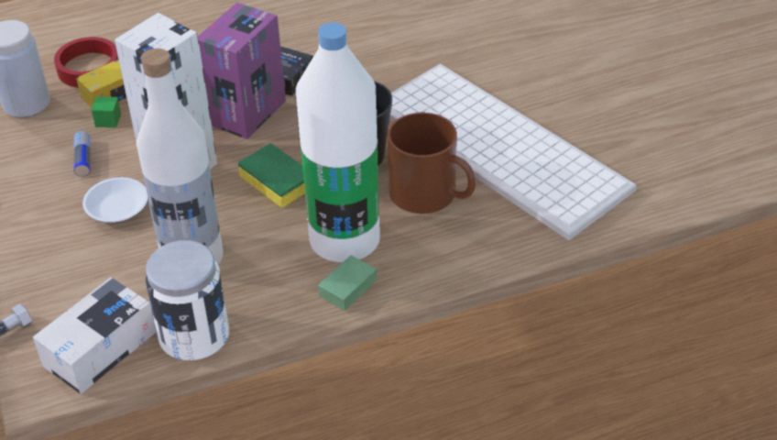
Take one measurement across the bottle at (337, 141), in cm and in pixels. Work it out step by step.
True span ≈ 8.5 cm
Opposite edges: (300, 145), (375, 138)
Apparent span = √((375 - 300)² + (145 - 138)²) = 75 px
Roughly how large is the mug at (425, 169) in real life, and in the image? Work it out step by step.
True span ≈ 12.9 cm
Opposite edges: (403, 115), (442, 209)
Apparent span = √((442 - 403)² + (209 - 115)²) = 102 px
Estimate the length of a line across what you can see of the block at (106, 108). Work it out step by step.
True span ≈ 4.0 cm
Opposite edges: (106, 97), (106, 126)
Apparent span = 126 - 97 = 29 px
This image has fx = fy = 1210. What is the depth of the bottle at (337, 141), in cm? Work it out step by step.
Depth = focal length × true span / apparent span = 1210 × 8.5 / 75 = 137.1 cm
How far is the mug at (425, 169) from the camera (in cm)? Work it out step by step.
Depth = focal length × true span / apparent span = 1210 × 12.9 / 102 = 153.0 cm
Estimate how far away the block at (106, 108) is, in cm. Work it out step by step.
Depth = focal length × true span / apparent span = 1210 × 4.0 / 29 = 166.9 cm
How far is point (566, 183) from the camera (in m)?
1.548
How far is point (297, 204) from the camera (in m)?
1.553
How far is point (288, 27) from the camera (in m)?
1.834
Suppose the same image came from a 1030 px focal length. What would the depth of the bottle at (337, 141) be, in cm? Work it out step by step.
Depth = focal length × true span / apparent span = 1030 × 8.5 / 75 = 116.7 cm
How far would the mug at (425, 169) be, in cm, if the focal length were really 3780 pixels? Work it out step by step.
Depth = focal length × true span / apparent span = 3780 × 12.9 / 102 = 478.1 cm
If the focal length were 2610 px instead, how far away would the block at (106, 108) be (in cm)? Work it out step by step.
Depth = focal length × true span / apparent span = 2610 × 4.0 / 29 = 360.0 cm
